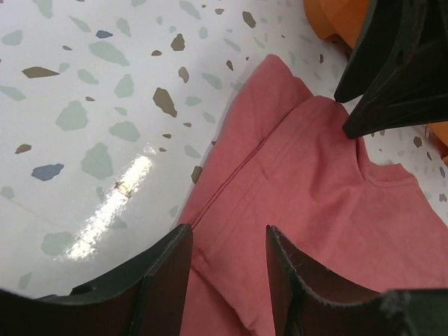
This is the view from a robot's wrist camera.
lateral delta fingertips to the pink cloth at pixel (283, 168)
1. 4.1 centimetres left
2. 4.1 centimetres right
2
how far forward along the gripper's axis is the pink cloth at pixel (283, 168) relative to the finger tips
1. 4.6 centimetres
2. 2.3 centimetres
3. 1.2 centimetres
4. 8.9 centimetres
4
